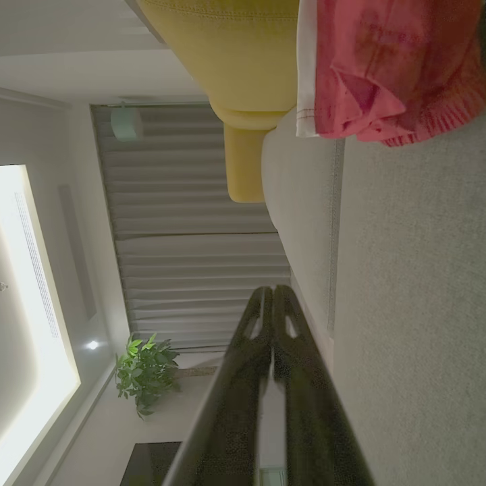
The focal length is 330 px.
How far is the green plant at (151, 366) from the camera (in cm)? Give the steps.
True span ≈ 71.3 cm
Endpoints: (119, 395), (171, 350)
Apparent span = √((171 - 119)² + (395 - 350)²) = 69 px
Distance from the camera = focal length · true span / apparent span = 330 · 71.3 / 69 = 341.0 cm
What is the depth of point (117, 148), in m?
3.499
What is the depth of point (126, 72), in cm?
203.4
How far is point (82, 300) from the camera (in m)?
3.716
